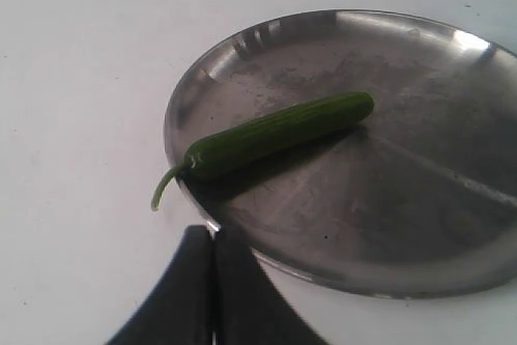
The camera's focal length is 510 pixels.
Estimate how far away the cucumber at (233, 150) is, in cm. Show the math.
Actual size ≈ 14.6 cm
Opposite edges: (160, 181), (368, 94)
Apparent size = √((368 - 160)² + (181 - 94)²) = 225 px
Depth = focal length × actual size / apparent size = 510 × 14.6 / 225 = 33.1 cm
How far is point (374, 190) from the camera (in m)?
0.289
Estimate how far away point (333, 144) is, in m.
0.320
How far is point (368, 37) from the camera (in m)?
0.396
